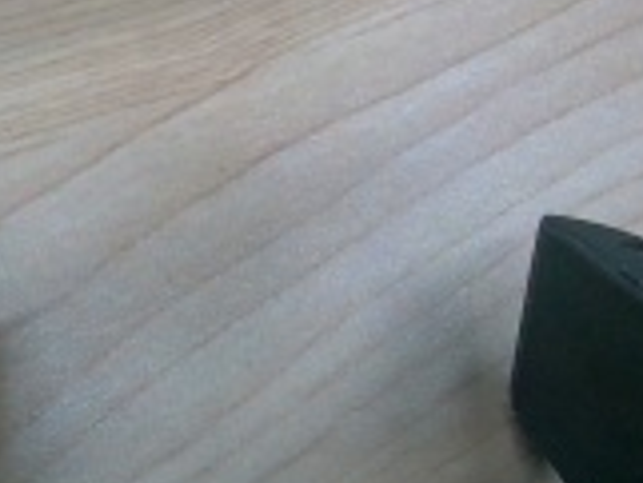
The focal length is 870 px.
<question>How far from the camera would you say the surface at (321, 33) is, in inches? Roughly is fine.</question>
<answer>about 5 inches</answer>
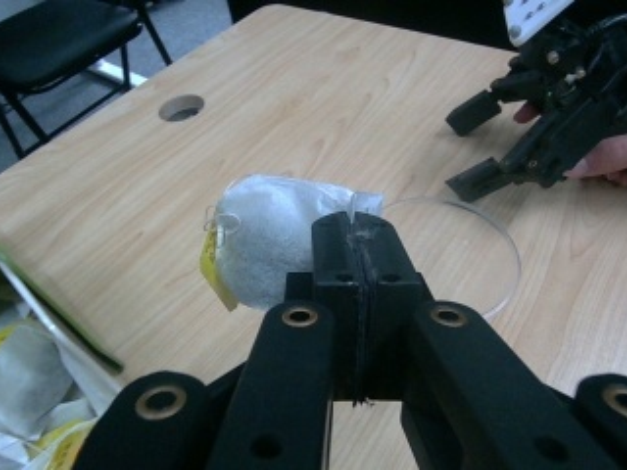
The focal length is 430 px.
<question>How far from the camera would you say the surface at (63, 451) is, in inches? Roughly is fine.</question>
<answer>about 7 inches</answer>
